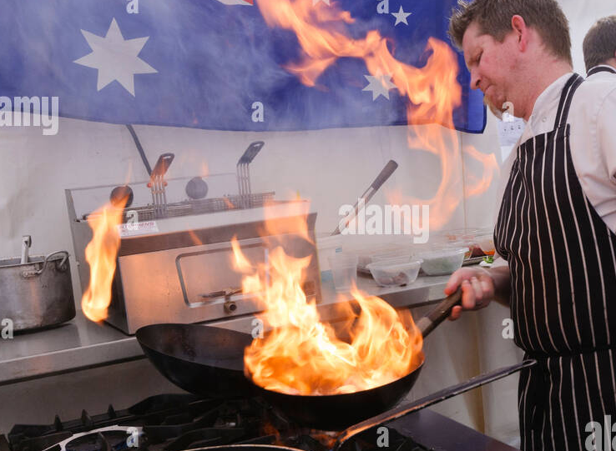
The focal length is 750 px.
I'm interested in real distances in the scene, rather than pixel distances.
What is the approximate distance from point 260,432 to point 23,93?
1.43m

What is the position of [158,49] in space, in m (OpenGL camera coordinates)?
(-0.51, 0.60, -2.69)

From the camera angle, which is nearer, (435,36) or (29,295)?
(29,295)

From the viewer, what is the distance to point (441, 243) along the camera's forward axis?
3.25 metres

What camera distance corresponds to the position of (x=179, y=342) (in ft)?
5.99

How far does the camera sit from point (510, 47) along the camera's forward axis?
1.90 meters

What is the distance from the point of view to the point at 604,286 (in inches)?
66.3

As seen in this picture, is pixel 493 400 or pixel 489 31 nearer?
pixel 489 31

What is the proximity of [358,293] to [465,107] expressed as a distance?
126cm

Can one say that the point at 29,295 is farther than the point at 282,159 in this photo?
No

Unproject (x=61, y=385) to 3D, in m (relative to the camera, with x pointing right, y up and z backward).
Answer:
(-0.81, -0.54, -2.57)

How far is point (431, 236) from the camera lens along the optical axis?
132 inches

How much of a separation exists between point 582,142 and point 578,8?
12.3 ft

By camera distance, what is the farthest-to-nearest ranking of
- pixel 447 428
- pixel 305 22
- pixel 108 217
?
pixel 305 22, pixel 108 217, pixel 447 428

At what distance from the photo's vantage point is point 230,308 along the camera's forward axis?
2.21 metres

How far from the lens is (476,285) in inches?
76.4

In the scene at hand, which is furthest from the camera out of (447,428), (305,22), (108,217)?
(305,22)

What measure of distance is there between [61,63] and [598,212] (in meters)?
1.76

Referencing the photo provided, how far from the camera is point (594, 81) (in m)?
1.70

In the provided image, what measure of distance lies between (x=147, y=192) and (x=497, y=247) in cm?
128

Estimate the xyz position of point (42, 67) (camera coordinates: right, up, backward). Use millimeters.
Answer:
(-835, 501, -2512)

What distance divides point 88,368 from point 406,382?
1.23m

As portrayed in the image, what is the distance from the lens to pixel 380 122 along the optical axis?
10.2ft
